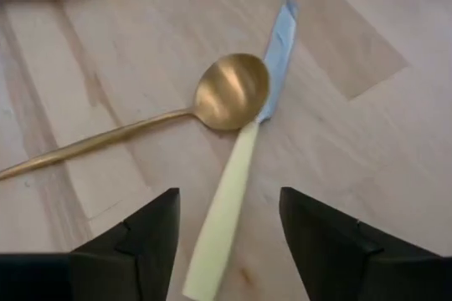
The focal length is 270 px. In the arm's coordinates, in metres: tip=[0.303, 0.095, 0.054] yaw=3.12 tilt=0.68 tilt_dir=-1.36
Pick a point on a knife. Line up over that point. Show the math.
Knife: at (217, 233)
Spot straight below the gripper: (239, 210)
Gap right in the picture: about -0.013 m
Gap up in the picture: about -0.014 m
Picture right, in the arm's axes = (cos(yaw), sin(yaw)) = (cos(3.12), sin(3.12)) = (-1.000, 0.022)
Picture up, in the arm's axes = (-sin(yaw), cos(yaw)) = (-0.022, -1.000)
Move = gap right * picture right + gap up * picture up = -0.013 * (-1.000, 0.022) + (-0.014) * (-0.022, -1.000) = (0.013, 0.014) m
Goal = tip + move = (0.303, 0.095) + (0.013, 0.014) = (0.316, 0.109) m
Distance to move = sqrt(0.013^2 + 0.014^2) = 0.019 m
Lined up before the move (within 0.02 m)? 0.019 < 0.02, so yes
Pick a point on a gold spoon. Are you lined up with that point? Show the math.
Gold spoon: at (232, 90)
Spot straight below the gripper: (239, 210)
Gap right in the picture: about -0.001 m
Gap up in the picture: about 0.075 m
Picture right, in the arm's axes = (cos(yaw), sin(yaw)) = (cos(3.12), sin(3.12)) = (-1.000, 0.022)
Picture up, in the arm's axes = (-sin(yaw), cos(yaw)) = (-0.022, -1.000)
Move = gap right * picture right + gap up * picture up = -0.001 * (-1.000, 0.022) + 0.075 * (-0.022, -1.000) = (-0.001, -0.075) m
Goal = tip + move = (0.303, 0.095) + (-0.001, -0.075) = (0.302, 0.020) m
Distance to move = sqrt((-0.001)^2 + (-0.075)^2) = 0.075 m
Lined up (within 0.02 m)? 0.075 >= 0.02, so no
